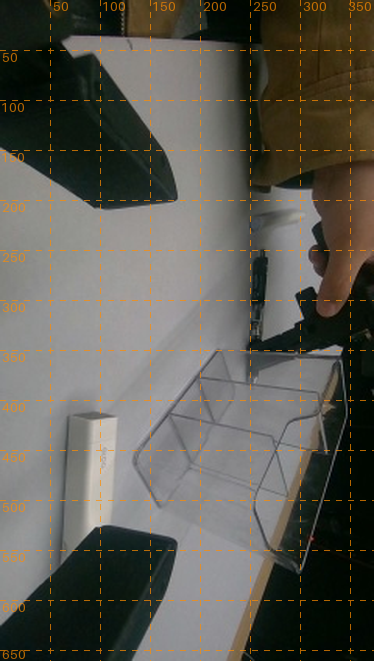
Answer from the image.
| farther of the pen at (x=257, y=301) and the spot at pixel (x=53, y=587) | pen at (x=257, y=301) |
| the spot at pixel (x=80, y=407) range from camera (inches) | 7 |
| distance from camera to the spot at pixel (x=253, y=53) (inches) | 13 |
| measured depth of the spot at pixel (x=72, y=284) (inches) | 7 |
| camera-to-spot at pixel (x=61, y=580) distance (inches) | 3 |
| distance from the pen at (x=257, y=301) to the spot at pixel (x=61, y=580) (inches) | 12 |
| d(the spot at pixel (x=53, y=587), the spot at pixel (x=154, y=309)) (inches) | 7 |
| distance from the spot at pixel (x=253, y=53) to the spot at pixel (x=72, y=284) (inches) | 13 |
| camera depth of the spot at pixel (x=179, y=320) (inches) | 10 |
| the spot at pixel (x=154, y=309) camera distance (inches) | 9 |
